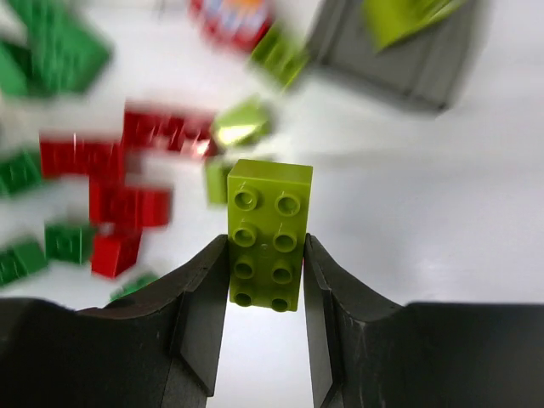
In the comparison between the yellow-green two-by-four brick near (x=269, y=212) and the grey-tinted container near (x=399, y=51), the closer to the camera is the yellow-green two-by-four brick.
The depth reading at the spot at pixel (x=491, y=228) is 23.9 centimetres.
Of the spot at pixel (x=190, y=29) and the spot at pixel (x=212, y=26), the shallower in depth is the spot at pixel (x=212, y=26).
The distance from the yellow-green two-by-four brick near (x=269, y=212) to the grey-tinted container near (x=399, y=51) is 16.8 centimetres.
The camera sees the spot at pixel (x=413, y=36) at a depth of 22.2 centimetres.
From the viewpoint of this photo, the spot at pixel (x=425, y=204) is 24.1 centimetres away.
